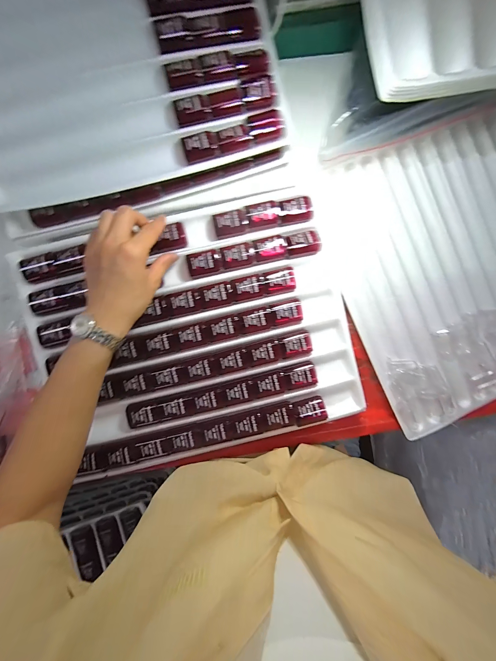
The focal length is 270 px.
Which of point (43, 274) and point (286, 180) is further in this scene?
point (286, 180)

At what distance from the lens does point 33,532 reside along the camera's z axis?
0.229m

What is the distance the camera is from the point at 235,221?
0.333m

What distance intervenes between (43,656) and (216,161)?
46.4cm

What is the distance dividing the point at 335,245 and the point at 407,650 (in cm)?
37.8

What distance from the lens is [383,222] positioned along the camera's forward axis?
0.381 metres

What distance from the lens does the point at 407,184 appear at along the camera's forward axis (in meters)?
0.377

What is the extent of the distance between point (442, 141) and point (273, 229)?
275mm

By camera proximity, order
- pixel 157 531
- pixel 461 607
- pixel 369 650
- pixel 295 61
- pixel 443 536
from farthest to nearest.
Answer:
pixel 443 536, pixel 295 61, pixel 157 531, pixel 461 607, pixel 369 650

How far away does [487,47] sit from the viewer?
0.266 meters

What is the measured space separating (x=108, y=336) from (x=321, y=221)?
30.8 centimetres

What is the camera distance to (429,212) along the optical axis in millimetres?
379

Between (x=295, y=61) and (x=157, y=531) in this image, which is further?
(x=295, y=61)

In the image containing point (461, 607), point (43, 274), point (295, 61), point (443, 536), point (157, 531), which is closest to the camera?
point (461, 607)

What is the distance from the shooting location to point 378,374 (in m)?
0.374

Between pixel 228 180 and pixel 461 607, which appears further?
pixel 228 180

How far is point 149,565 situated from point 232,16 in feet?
1.954

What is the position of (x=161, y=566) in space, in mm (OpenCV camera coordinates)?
(-73, 201, 227)

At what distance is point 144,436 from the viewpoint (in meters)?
0.338

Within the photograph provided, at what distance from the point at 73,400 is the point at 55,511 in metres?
0.115

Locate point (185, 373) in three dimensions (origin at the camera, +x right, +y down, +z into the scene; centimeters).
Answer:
(-7.8, 5.4, 33.3)

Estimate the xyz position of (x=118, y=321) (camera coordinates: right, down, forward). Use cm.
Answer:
(-13.3, -0.9, 27.5)

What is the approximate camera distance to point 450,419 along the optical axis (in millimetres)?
373
